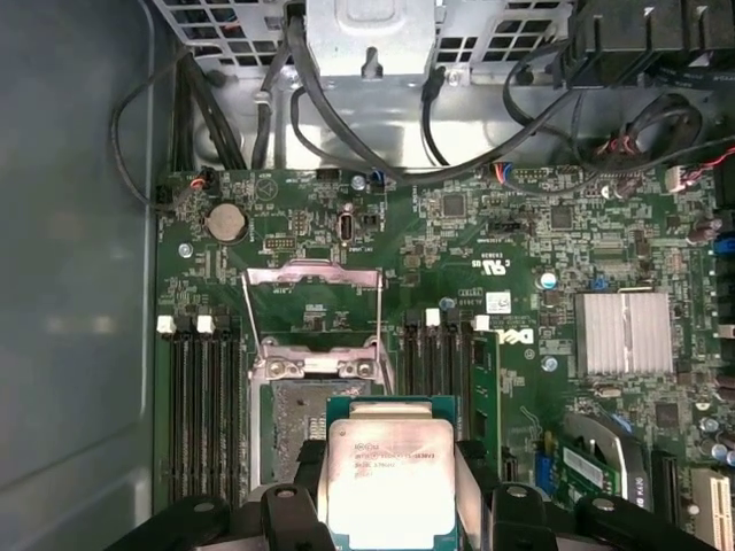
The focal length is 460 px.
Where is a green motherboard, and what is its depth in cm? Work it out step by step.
Position in the image: (486, 266)
Edge pixels: (158, 340), (716, 326)
Apparent size = √((716 - 158)² + (340 - 326)²) = 558 px
True size ≈ 29.5 cm
Distance = focal length · true size / apparent size = 460 · 29.5 / 558 = 24.3 cm
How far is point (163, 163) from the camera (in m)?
0.256
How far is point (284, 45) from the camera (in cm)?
23.6
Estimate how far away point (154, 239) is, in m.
0.247
